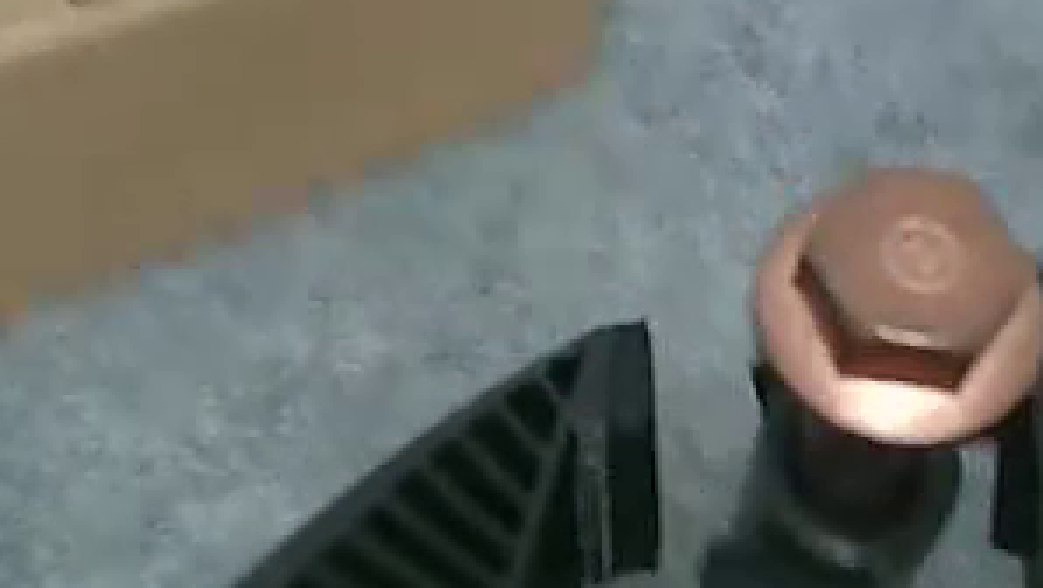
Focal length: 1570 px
Let's figure out how wide the copper bolt seen at (901, 295) is. I need it in inches.

0.8

